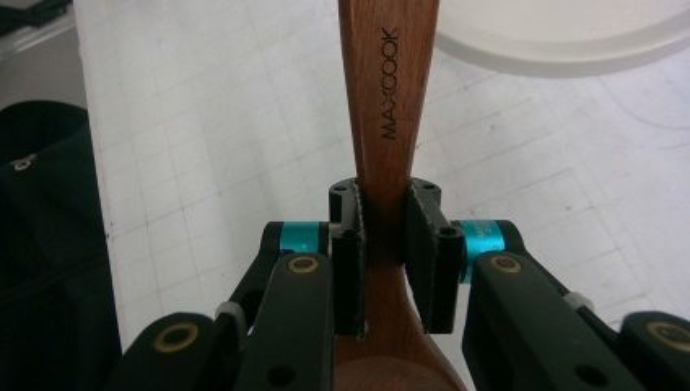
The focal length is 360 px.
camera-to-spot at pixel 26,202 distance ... 0.33m
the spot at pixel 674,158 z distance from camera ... 0.15m
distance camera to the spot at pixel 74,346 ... 0.28m
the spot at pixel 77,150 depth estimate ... 0.36m
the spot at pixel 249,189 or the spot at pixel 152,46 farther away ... The spot at pixel 152,46
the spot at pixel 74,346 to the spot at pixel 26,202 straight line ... 0.15m
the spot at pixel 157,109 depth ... 0.21m
